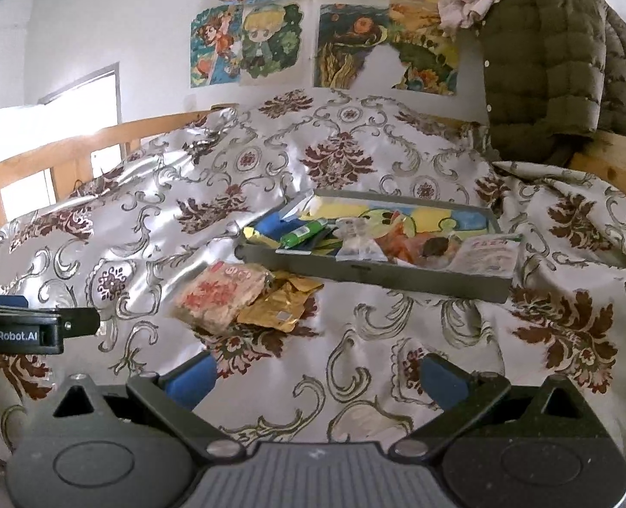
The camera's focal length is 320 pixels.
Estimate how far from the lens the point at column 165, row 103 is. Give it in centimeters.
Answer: 126.4 centimeters
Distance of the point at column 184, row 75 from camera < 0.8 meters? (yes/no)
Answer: no
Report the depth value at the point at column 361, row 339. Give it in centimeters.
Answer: 28.8 centimeters
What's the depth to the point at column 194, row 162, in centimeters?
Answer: 73.5 centimeters
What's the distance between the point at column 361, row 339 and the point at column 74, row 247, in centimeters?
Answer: 36.4 centimeters
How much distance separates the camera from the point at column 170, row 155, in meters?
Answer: 0.666 meters
